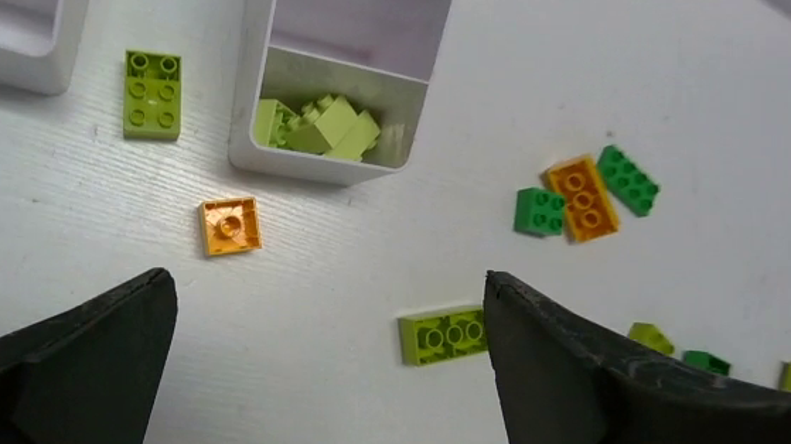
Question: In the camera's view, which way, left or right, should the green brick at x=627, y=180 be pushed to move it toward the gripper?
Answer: left

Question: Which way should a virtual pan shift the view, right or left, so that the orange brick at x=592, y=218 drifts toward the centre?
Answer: right

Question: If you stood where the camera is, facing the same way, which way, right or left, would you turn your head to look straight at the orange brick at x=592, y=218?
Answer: right

